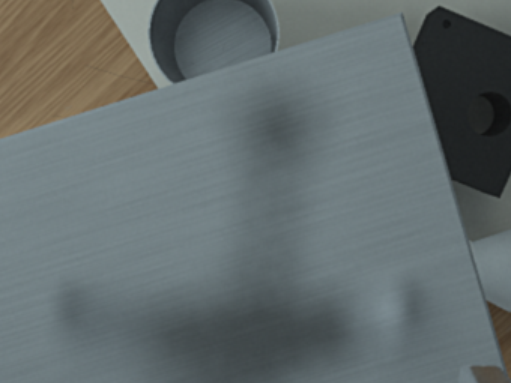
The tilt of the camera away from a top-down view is 6 degrees.
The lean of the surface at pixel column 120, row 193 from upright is 90 degrees.
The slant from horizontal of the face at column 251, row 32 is 0 degrees.
